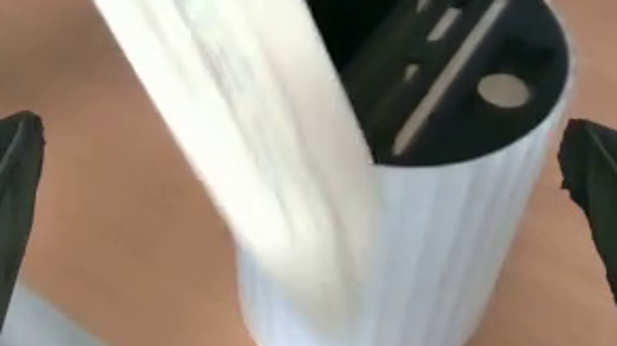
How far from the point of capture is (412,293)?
1.027 ft

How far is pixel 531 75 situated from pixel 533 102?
0.015 metres

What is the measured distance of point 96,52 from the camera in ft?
2.028

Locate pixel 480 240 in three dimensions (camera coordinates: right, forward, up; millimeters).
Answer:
(70, 293, -28)

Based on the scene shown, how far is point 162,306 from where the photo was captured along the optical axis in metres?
0.455

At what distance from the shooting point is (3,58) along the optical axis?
2.022ft

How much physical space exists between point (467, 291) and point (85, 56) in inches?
16.84

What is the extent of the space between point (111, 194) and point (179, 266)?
3.44 inches

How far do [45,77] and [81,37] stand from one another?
0.193 ft

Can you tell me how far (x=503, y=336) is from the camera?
43.9 cm

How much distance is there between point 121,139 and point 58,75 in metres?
0.107

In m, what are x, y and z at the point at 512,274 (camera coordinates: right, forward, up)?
(0.132, 0.466, -0.066)

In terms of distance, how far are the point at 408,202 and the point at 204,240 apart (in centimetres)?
25.1

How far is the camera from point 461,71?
11.33 inches

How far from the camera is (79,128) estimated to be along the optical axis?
55.9 cm

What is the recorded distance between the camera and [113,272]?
0.471m

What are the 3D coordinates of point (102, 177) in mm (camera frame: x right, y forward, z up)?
(-160, 525, -3)

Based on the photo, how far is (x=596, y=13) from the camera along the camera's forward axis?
63.5cm
